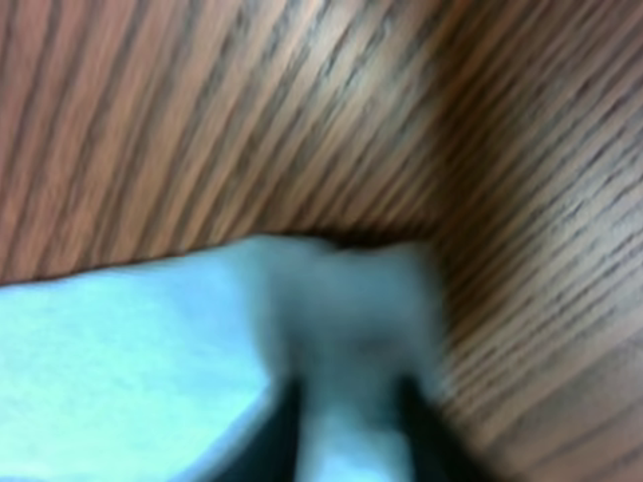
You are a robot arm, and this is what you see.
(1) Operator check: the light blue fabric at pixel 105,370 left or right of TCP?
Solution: Left, as far as I can tell.
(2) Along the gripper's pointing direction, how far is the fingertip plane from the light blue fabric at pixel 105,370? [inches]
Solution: Looks like 0.4 inches.
